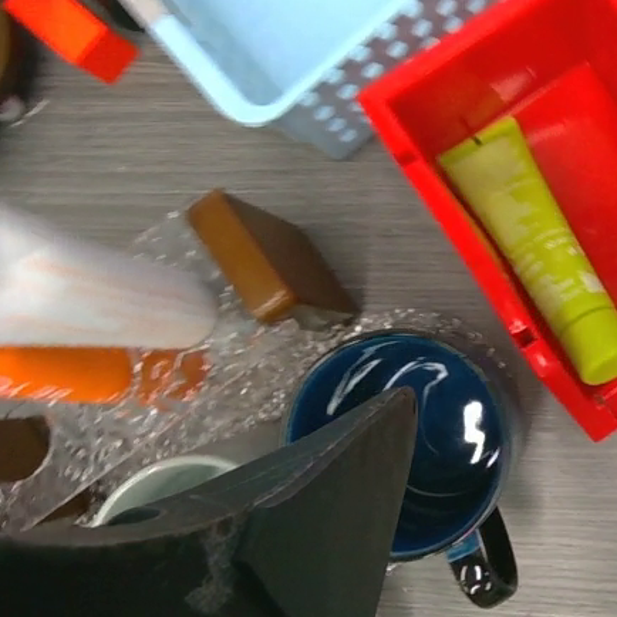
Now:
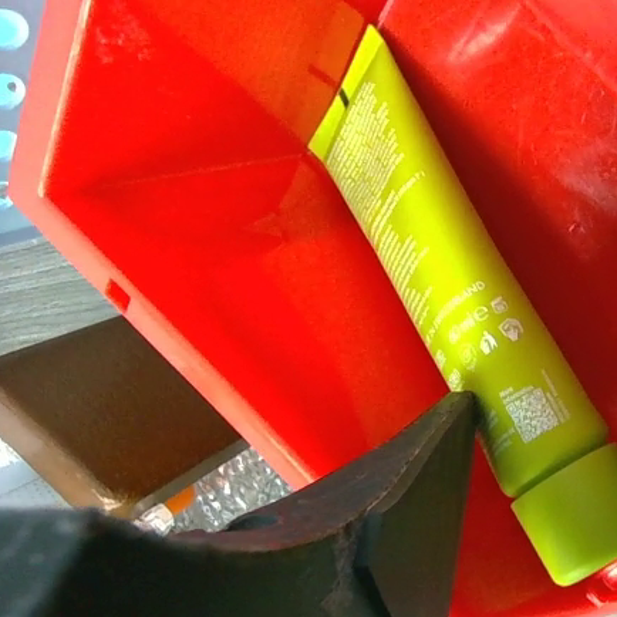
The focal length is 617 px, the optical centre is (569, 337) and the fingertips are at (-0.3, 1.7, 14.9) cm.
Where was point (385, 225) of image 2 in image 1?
[508, 196]
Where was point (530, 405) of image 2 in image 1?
[590, 280]
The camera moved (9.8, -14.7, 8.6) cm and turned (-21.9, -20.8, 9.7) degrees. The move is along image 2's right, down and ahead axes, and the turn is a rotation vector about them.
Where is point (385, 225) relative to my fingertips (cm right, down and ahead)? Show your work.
Same point in image 1: (508, 196)
Lens distortion: small
Corrected for the turn = (508, 196) rotated by (21.9, 20.8, -9.7) degrees = (696, -106)
Shift in y = -106 - 225 = -331 px
Pixels from centre = -106 - 337 = -443 px
Depth = (focal length · move down - pixels from centre · move ahead) / shift = (617 · (-14.7) - (-443) · 8.6) / (-331) = (-9069.9 - (-3809.8)) / (-331) = -5260.1 / (-331) = 15.9 cm
Right of the camera = (x - centre x) · depth / focal length = (385 - 569) · 15.9 / 617 = -4.7 cm
Down from the camera = (y - centre y) · depth / focal length = (225 - 337) · 15.9 / 617 = -2.9 cm
Offset = (right, down, depth) - fingertips = (-4.7, -2.9, 15.9) - (-0.3, 1.7, 14.9) = (-4.4, -4.6, 1.0) cm
Between the fingers? no
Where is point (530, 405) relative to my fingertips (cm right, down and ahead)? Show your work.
Same point in image 1: (590, 280)
Lens distortion: small
Corrected for the turn = (590, 280) rotated by (21.9, 20.8, -9.7) degrees = (812, -24)
Shift in y = -24 - 405 = -429 px
Pixels from centre = -24 - 337 = -361 px
Depth = (focal length · move down - pixels from centre · move ahead) / shift = (617 · (-14.7) - (-361) · 8.6) / (-429) = (-9069.9 - (-3104.6)) / (-429) = -5965.3 / (-429) = 13.9 cm
Right of the camera = (x - centre x) · depth / focal length = (530 - 569) · 13.9 / 617 = -0.9 cm
Down from the camera = (y - centre y) · depth / focal length = (405 - 337) · 13.9 / 617 = 1.5 cm
Offset = (right, down, depth) - fingertips = (-0.9, 1.5, 13.9) - (-0.3, 1.7, 14.9) = (-0.6, -0.2, -1.0) cm
Between the fingers? yes
